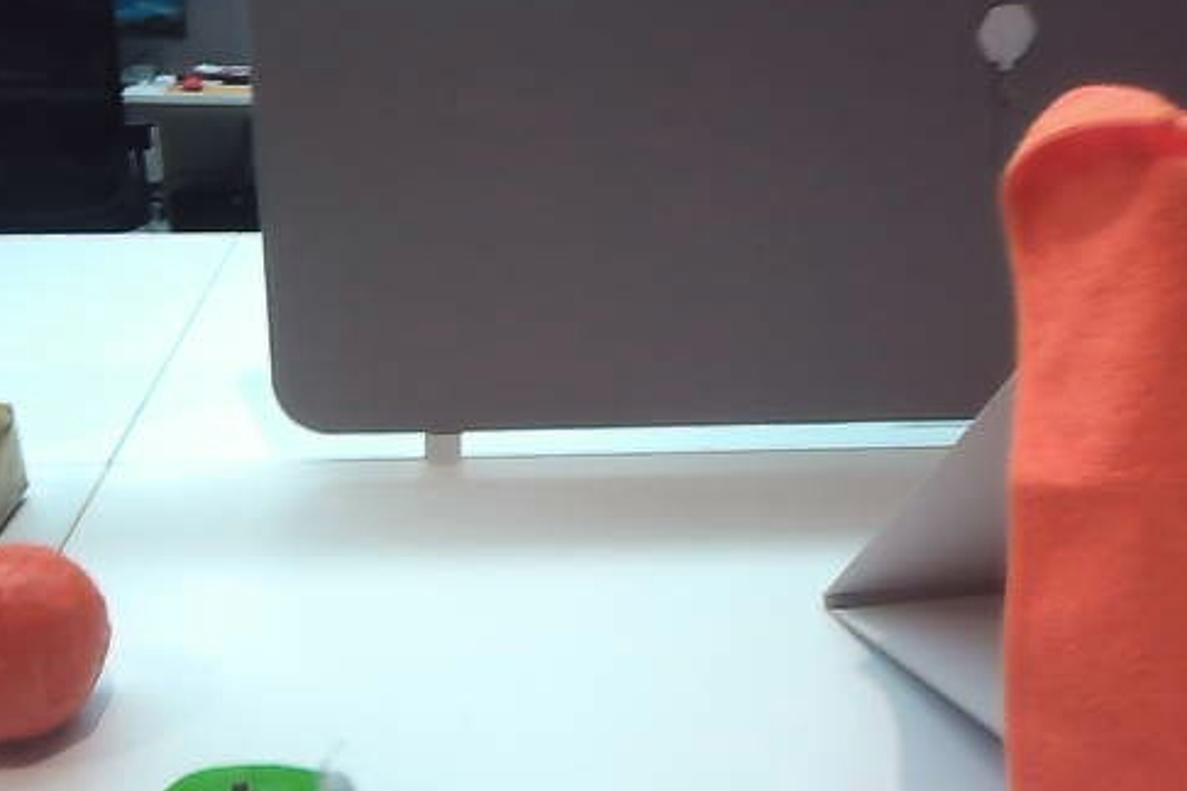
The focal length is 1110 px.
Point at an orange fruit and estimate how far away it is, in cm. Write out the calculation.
Position in the image: (3, 631)
Opposite edges: (1, 545), (1, 740)
Size in pixels = 740 - 545 = 195 px
Actual size ~ 6.9 cm
Distance = focal length * actual size / size in pixels = 1110 * 6.9 / 195 = 39.3 cm
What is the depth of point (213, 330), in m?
0.956
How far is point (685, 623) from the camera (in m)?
0.507
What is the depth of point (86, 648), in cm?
41.0
